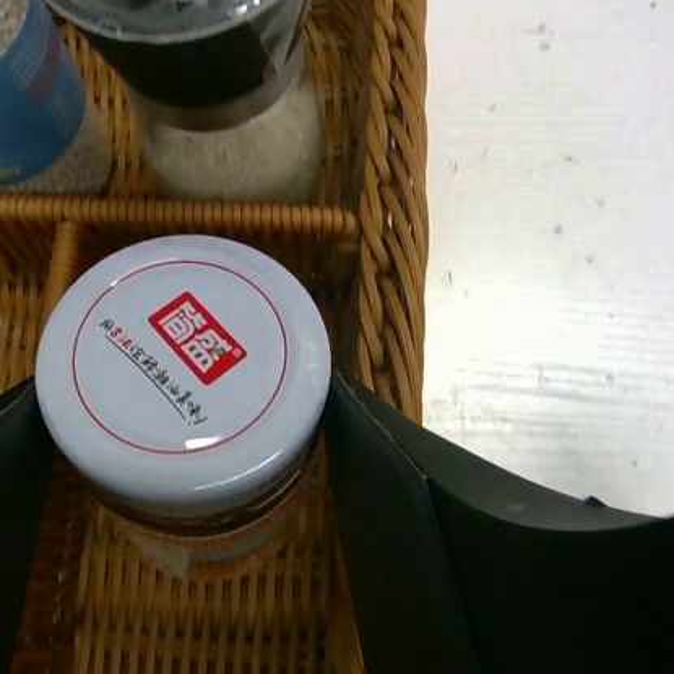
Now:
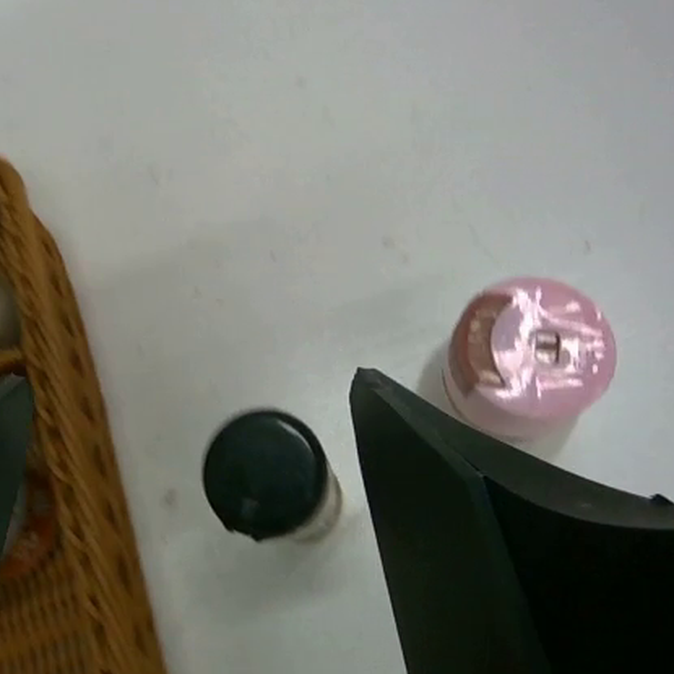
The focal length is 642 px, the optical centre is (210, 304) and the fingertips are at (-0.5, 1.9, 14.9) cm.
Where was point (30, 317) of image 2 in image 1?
[382, 172]
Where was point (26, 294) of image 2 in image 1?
[389, 132]
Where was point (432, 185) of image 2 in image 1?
out of view
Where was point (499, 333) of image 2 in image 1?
out of view
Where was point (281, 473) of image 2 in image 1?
out of view
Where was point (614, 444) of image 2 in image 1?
out of view
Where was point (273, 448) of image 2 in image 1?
out of view
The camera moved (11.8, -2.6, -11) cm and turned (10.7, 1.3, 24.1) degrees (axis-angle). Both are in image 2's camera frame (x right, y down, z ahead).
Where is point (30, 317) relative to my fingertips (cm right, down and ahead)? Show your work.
Same point in image 1: (382, 172)
Lens distortion: small
With the camera's turn undone = (382, 172) rotated by (-10.7, -1.3, -24.1) degrees = (320, 237)
Parallax in x = 320 - 30 = 290 px
Pixels from centre = 320 - 210 = 110 px
Depth = (focal length · move right - pixels from centre · move ahead) / parallax = (642 · 11.8 - 110 · (-11)) / 290 = (7575.6 - (-1210)) / 290 = 8785.6 / 290 = 30.3 cm
Right of the camera = (x - centre x) · depth / focal length = (30 - 210) · 30.3 / 642 = -8.5 cm
Down from the camera = (y - centre y) · depth / focal length = (317 - 304) · 30.3 / 642 = 0.6 cm
Offset = (right, down, depth) - fingertips = (-8.5, 0.6, 30.3) - (-0.5, 1.9, 14.9) = (-8.0, -1.3, 15.4) cm
Between the fingers? no
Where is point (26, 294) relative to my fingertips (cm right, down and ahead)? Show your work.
Same point in image 1: (389, 132)
Lens distortion: small
With the camera's turn undone = (389, 132) rotated by (-10.7, -1.3, -24.1) degrees = (309, 201)
Parallax in x = 309 - 26 = 283 px
Pixels from centre = 309 - 210 = 99 px
Depth = (focal length · move right - pixels from centre · move ahead) / parallax = (642 · 11.8 - 99 · (-11)) / 283 = (7575.6 - (-1089)) / 283 = 8664.6 / 283 = 30.6 cm
Right of the camera = (x - centre x) · depth / focal length = (26 - 210) · 30.6 / 642 = -8.8 cm
Down from the camera = (y - centre y) · depth / focal length = (294 - 304) · 30.6 / 642 = -0.5 cm
Offset = (right, down, depth) - fingertips = (-8.8, -0.5, 30.6) - (-0.5, 1.9, 14.9) = (-8.3, -2.4, 15.7) cm
Between the fingers? no
